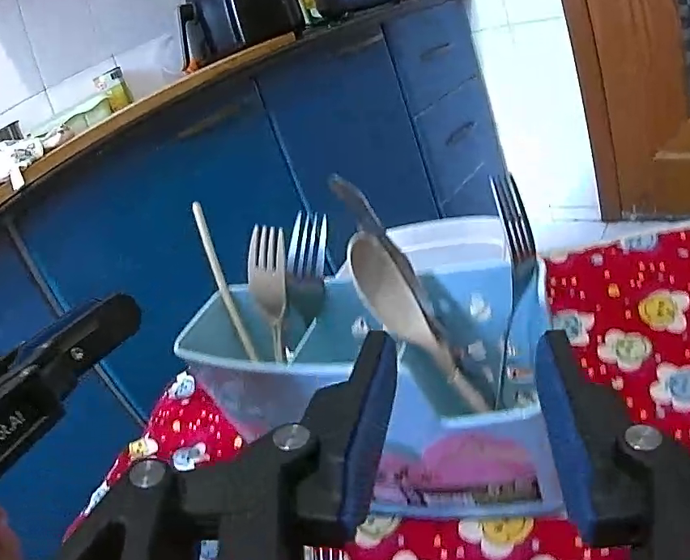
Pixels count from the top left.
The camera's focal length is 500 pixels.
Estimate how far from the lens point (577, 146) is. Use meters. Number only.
1.295

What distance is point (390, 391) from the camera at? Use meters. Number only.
0.114

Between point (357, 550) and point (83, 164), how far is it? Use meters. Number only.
0.579

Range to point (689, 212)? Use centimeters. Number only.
116.6

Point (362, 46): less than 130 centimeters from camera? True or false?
True.

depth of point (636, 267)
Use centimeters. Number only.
34.5

